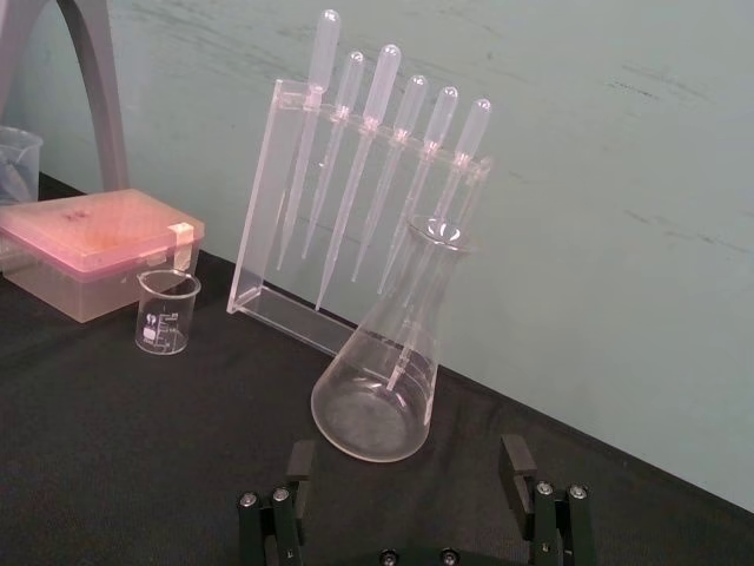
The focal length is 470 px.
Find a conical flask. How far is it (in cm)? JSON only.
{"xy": [372, 395], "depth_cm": 34.5}
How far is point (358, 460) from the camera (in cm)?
29.9
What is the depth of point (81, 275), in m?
0.304
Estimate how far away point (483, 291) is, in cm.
64.6
